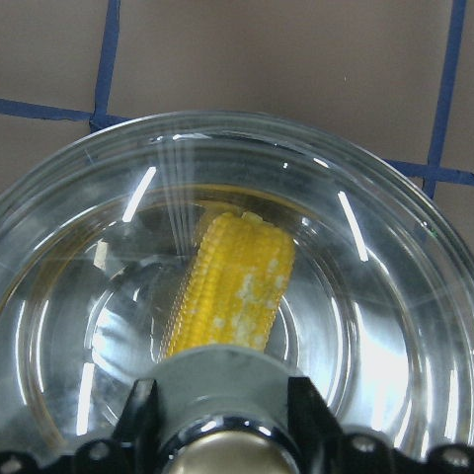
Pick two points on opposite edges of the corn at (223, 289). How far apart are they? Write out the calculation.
Actual size ≈ 5.1 cm
Endpoints: (188, 276), (277, 309)
Size in pixels = √((277 - 188)² + (309 - 276)²) = 95 px
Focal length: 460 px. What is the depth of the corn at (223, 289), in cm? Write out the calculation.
Distance from the camera = focal length × actual size / size in pixels = 460 × 5.1 / 95 = 24.7 cm
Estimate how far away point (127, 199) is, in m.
0.206
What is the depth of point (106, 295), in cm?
27.8
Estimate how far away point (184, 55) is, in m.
0.316
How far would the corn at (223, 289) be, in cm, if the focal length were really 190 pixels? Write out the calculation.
Distance from the camera = focal length × actual size / size in pixels = 190 × 5.1 / 95 = 10.2 cm
